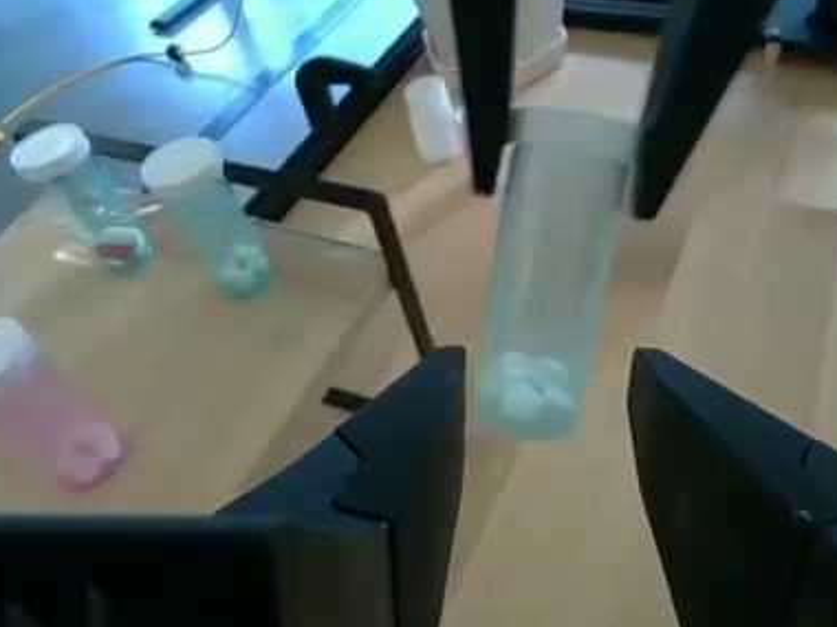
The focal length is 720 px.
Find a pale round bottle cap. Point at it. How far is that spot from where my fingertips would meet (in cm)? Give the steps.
Where the fingertips would meet: at (552, 387), depth ≈ 11.0 cm
Pale round bottle cap: at (51, 152), depth ≈ 27.0 cm
Forward = object depth - fingertip depth = 27.0 - 11.0 = 16.0 cm
Right of the fingertips ≈ -17.6 cm
Down from the fingertips ≈ -6.1 cm
Straight-line distance = √(forward² + right² + down²) = √(16.0² + (-17.6)² + (-6.1)²) = 24.6 cm
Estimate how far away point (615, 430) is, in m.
0.387
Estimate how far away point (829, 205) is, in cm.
48.0
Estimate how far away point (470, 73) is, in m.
0.122
